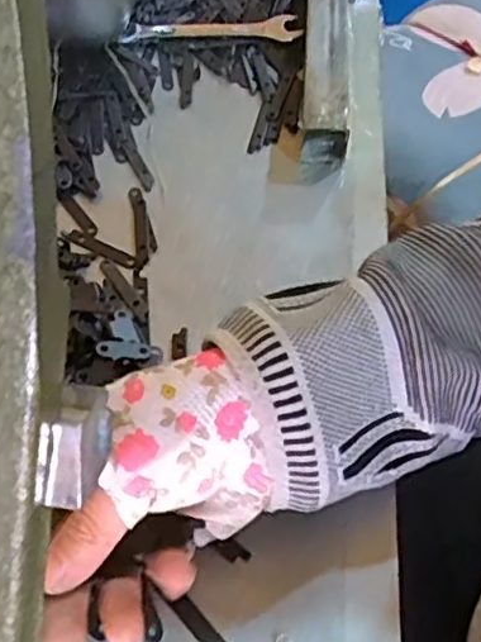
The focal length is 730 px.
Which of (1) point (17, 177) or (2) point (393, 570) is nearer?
(1) point (17, 177)

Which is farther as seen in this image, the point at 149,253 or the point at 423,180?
the point at 423,180

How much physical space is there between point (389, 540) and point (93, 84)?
0.364 metres

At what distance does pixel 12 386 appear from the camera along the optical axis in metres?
0.144

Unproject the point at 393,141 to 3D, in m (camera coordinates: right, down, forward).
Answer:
(0.176, -0.208, 0.841)

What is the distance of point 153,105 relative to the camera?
514mm

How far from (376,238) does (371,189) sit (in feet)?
0.150

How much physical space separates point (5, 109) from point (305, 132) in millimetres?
364

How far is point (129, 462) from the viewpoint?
27.4cm

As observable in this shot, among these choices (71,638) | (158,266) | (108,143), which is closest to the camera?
(71,638)

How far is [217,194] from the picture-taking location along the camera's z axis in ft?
1.541

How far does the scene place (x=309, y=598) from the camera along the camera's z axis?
0.342 m

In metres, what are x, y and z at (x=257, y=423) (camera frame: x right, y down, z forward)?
(0.006, 0.039, 0.288)

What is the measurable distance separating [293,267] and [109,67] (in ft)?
0.731

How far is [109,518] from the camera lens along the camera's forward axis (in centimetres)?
27.8

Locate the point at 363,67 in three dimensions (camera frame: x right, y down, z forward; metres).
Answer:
(0.091, -0.187, 0.531)

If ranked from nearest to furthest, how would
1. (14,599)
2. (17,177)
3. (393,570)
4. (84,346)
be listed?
(17,177) → (14,599) → (393,570) → (84,346)

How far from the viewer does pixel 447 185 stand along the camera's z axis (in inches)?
32.39

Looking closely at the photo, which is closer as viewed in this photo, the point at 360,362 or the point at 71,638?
the point at 71,638

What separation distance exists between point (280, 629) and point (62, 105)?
36.5 centimetres

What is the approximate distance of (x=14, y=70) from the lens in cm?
11.9

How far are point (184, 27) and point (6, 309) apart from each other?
1.547 feet

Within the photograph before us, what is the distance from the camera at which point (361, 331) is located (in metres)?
0.305
